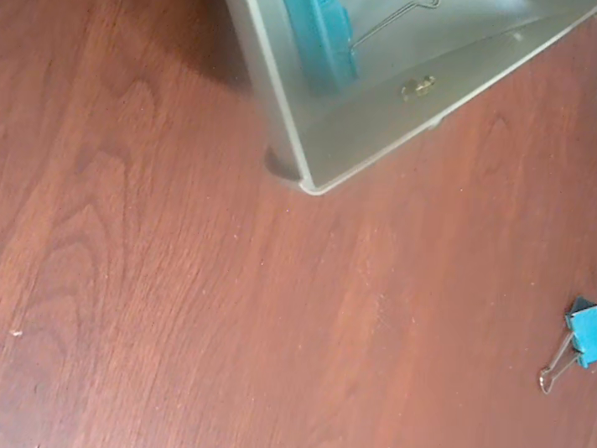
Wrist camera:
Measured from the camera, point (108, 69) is 23.0 centimetres away.
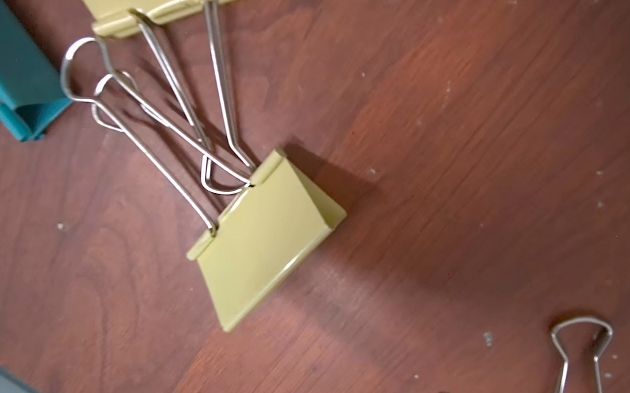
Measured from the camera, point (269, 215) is 10.8 centimetres away.
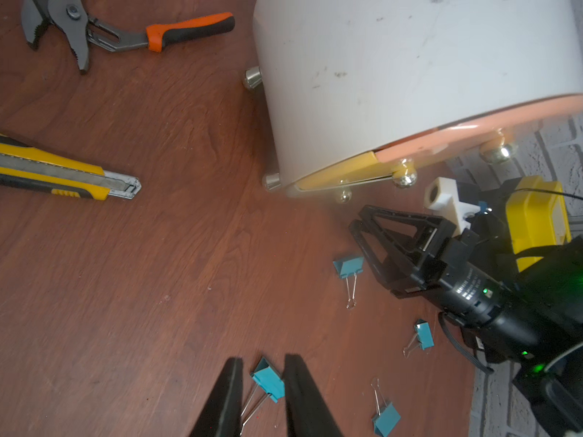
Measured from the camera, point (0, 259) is 16.7 centimetres away.
